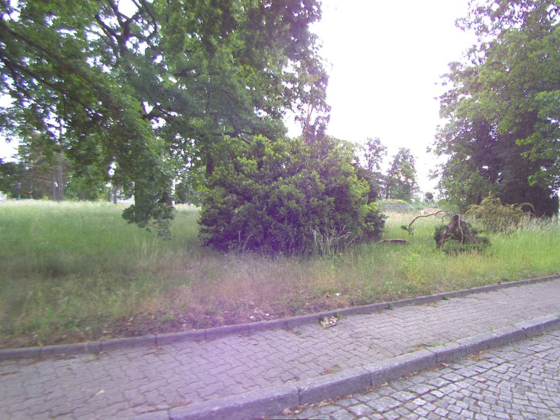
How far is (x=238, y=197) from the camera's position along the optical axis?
1302 cm

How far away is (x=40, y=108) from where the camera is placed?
850cm

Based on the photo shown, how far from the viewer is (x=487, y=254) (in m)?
7.87

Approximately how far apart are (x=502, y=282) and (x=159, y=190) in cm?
696

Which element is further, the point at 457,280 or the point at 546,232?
the point at 546,232

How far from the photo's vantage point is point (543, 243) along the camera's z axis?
9744 mm

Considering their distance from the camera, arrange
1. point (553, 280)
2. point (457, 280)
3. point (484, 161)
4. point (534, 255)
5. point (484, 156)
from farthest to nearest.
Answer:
point (484, 161), point (484, 156), point (534, 255), point (553, 280), point (457, 280)

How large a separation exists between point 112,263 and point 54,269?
3.15ft

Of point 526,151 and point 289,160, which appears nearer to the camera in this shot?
point 289,160

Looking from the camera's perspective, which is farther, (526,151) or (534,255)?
(526,151)

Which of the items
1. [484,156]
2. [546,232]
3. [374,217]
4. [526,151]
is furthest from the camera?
[484,156]

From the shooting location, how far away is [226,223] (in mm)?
10560

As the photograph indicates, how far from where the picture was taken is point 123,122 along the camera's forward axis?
21.8 feet

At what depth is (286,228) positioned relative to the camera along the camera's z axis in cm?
929

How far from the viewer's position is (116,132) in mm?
7517

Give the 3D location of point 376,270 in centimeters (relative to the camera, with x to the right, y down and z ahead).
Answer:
(198, 119, 697)

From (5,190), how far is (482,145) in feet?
93.4

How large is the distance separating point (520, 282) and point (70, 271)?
8609 millimetres

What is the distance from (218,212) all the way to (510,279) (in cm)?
782

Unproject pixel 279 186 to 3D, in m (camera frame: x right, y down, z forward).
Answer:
(-0.02, -0.61, 9.42)

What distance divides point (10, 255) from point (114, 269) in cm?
192

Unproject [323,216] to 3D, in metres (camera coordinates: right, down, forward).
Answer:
(1.25, 0.18, 9.81)

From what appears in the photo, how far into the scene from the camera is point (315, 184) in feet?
32.0
